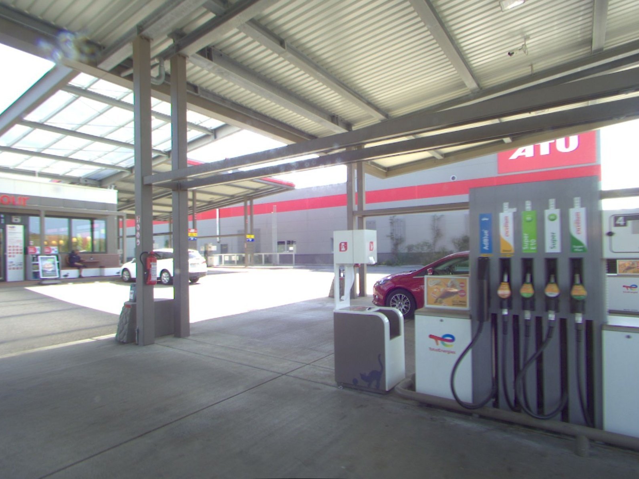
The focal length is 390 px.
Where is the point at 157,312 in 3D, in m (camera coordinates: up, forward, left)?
(-1.20, 6.56, 2.78)

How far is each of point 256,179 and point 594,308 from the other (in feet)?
13.9

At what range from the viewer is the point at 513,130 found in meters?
3.89

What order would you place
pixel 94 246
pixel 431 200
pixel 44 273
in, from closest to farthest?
pixel 44 273 → pixel 94 246 → pixel 431 200

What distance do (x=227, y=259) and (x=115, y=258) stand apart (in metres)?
22.8

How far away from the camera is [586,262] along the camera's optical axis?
313cm

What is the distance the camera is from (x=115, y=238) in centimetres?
2021

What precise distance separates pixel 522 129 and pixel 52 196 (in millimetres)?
20010

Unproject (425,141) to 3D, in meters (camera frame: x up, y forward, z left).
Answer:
(1.02, 4.34, -1.14)

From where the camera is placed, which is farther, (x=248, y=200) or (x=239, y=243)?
(x=239, y=243)

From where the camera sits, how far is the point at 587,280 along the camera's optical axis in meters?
3.12

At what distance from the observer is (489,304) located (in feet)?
11.1

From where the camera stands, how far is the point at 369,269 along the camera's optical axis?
4.28m

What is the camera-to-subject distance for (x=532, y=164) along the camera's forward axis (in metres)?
27.2

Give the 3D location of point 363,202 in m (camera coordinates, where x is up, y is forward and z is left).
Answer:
(1.13, 12.50, -1.38)

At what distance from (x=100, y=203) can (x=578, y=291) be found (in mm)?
21289

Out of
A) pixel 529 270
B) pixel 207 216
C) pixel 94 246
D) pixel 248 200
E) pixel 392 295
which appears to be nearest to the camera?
pixel 529 270

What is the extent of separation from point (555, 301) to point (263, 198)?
37.8 m

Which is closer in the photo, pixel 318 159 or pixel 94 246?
pixel 318 159

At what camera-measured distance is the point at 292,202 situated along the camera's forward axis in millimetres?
37967

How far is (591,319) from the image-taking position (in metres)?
3.11

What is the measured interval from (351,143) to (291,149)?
0.78 meters

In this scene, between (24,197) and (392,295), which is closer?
(392,295)
